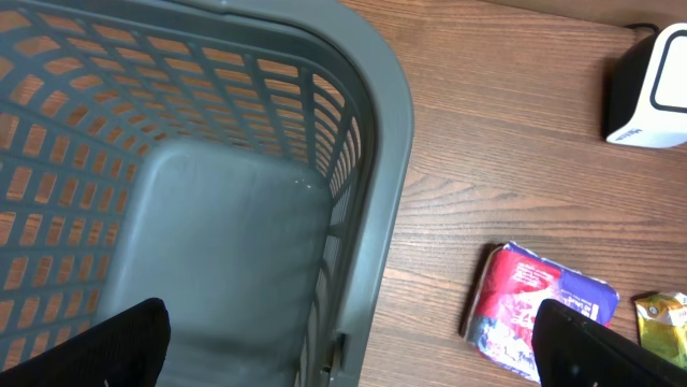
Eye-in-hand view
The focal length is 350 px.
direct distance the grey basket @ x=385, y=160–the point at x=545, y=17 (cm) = 46.5
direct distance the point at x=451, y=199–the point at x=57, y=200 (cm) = 41.1
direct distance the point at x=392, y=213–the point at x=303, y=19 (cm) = 9.5
